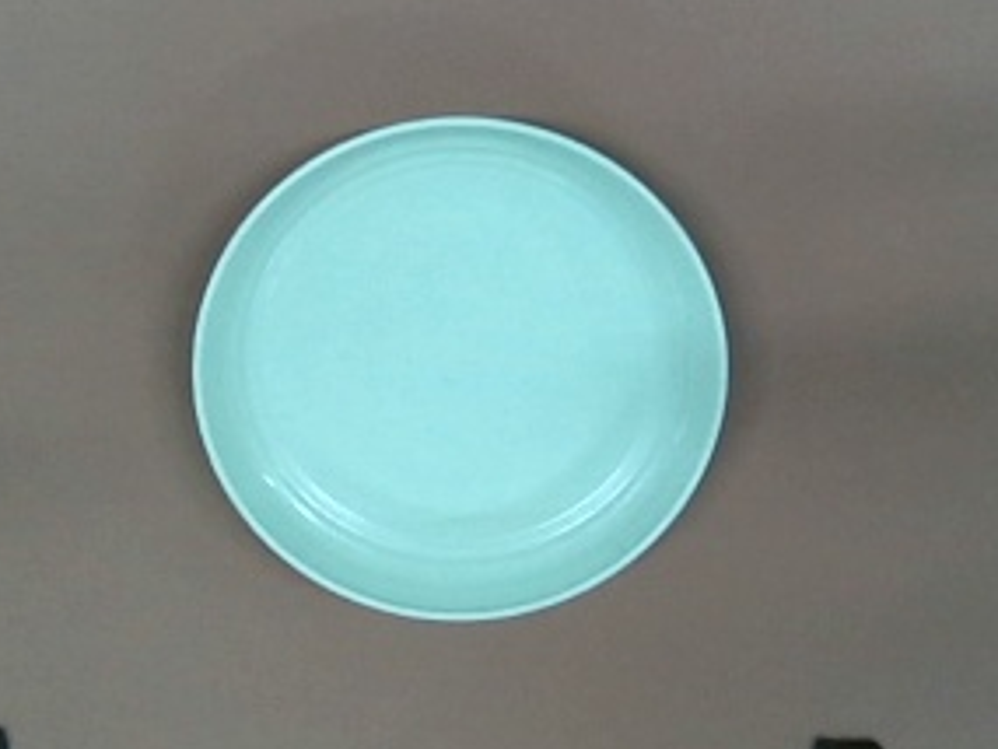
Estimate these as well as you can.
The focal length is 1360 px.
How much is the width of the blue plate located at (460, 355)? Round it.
0.20 m
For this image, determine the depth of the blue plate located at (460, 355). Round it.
0.53 m
